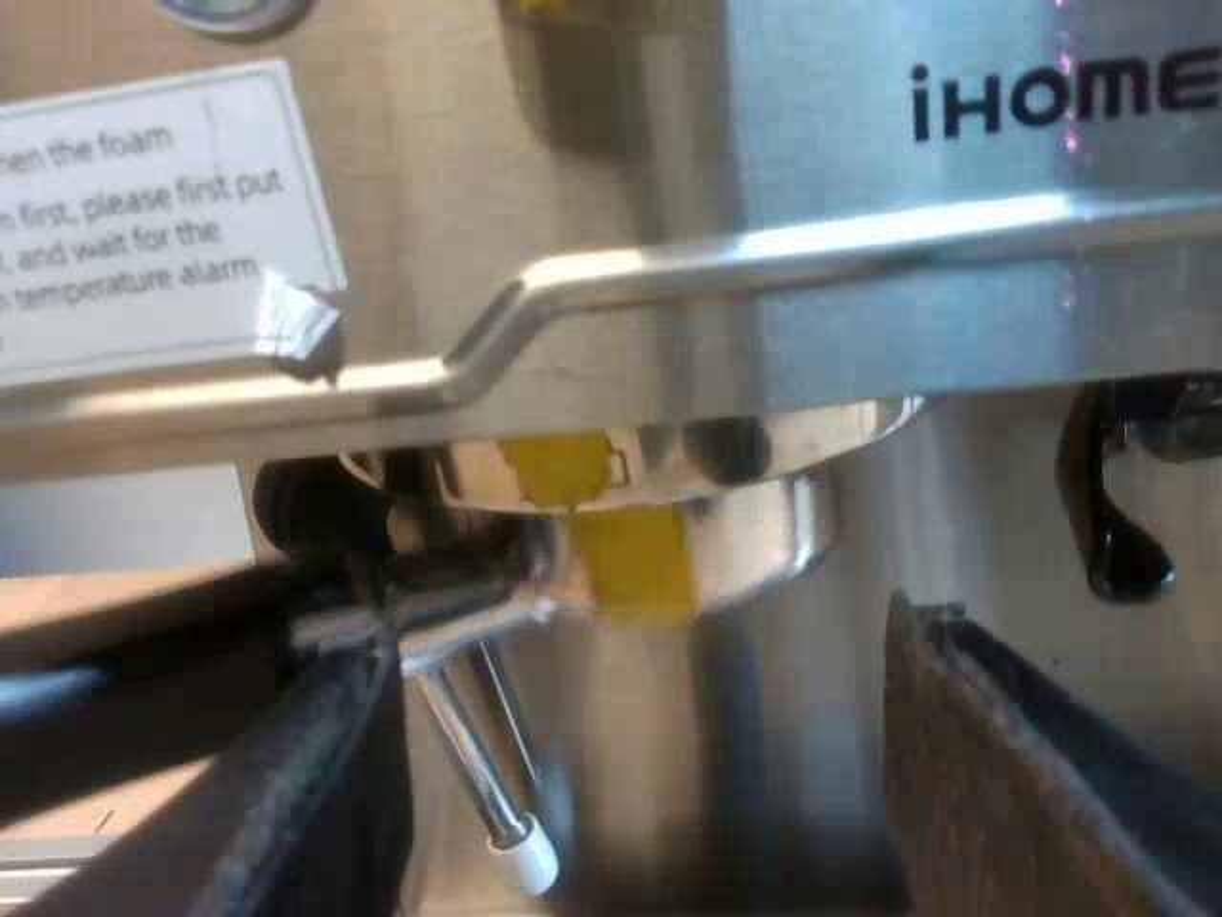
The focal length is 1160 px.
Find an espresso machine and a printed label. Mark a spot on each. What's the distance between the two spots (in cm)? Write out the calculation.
Espresso machine: at (955, 230), depth ~ 10.7 cm
Printed label: at (151, 211), depth ~ 11.3 cm
Gap in the image plane ~ 7.6 cm
Depth gap = 11.3 - 10.7 = 0.6 cm
Straight-line distance = sqrt(gap in the image plane**2 + depth gap**2) = sqrt(7.6**2 + 0.6**2) = 7.6 cm
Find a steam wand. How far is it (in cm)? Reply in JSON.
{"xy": [470, 755], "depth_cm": 25.2}
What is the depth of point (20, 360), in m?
0.119
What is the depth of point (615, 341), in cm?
11.5
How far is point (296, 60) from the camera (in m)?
0.107
